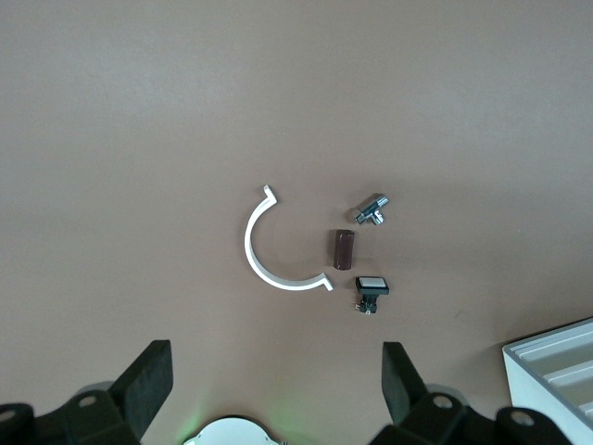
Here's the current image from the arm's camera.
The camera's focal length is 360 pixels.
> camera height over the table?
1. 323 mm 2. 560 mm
2.
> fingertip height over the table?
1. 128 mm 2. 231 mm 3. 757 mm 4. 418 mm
4.
